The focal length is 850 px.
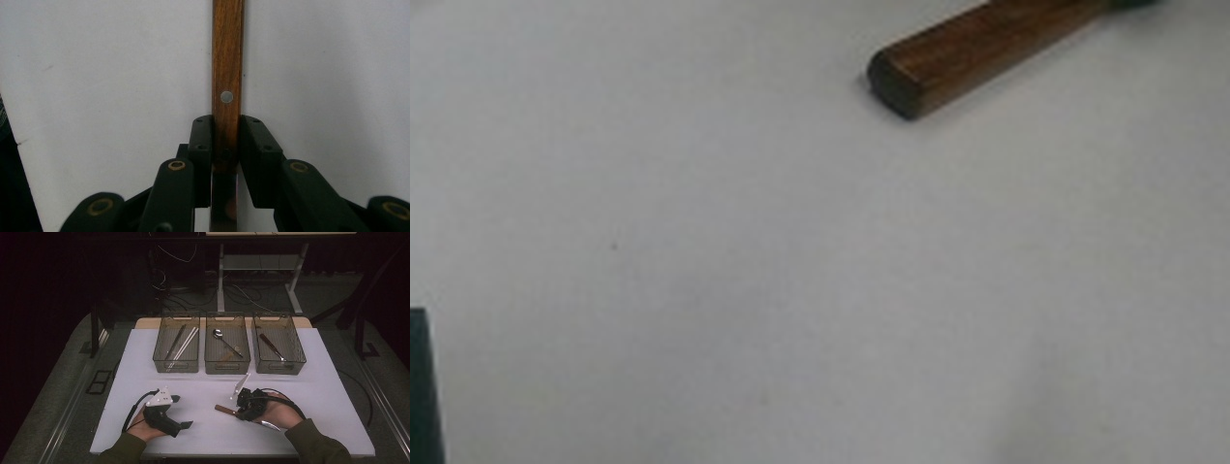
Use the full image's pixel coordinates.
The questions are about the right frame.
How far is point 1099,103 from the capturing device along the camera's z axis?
8.15 inches

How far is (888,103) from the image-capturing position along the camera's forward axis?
19.2 cm

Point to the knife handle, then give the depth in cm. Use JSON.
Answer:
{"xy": [994, 37], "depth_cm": 19.9}

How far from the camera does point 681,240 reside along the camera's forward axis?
0.521 feet

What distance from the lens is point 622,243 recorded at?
156 millimetres

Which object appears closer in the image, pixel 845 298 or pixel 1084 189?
pixel 845 298

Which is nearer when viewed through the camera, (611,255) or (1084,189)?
(611,255)

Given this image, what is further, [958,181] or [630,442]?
[958,181]

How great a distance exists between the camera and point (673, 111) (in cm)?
18.0

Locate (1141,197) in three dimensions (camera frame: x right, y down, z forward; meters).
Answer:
(0.070, -0.007, 0.189)

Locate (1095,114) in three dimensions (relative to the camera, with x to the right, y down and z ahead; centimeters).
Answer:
(6.4, -2.7, 20.4)

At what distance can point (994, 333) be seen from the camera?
0.157 m

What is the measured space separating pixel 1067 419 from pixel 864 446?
37 millimetres

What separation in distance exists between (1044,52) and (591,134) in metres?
0.114

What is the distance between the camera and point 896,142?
0.186m

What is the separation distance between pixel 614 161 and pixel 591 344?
43mm

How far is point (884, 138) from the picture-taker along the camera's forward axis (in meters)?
0.186

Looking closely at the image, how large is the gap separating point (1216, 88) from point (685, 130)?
0.135m
